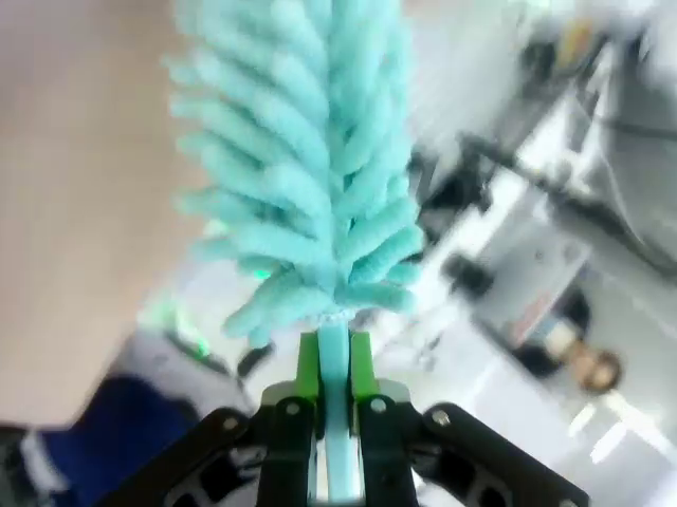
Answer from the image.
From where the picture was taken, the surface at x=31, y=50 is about 149 mm away.
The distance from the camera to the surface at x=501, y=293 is 998 mm.
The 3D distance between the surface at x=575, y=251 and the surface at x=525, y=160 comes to 331 mm.
